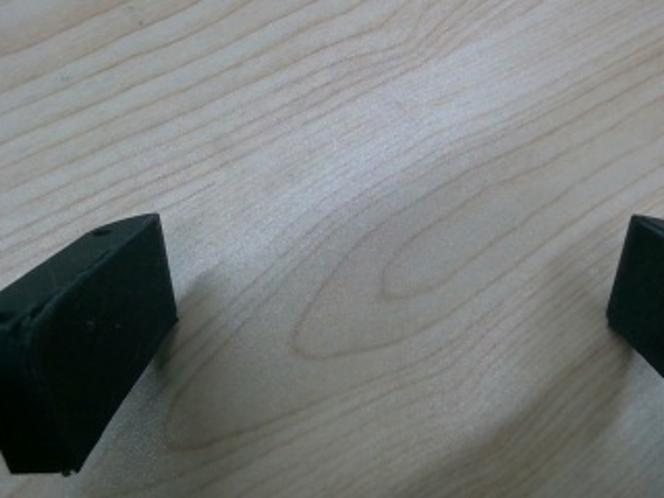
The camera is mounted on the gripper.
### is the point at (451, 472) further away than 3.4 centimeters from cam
yes

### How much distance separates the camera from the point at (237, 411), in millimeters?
Estimated at 89 millimeters.

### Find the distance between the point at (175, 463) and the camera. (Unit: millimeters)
Around 86 millimeters.

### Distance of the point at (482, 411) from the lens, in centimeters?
That's 8.6 centimeters.

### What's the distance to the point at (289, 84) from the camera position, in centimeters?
It's roughly 11.8 centimeters from the lens.

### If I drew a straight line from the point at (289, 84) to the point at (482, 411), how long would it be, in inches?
I get 3.6 inches.

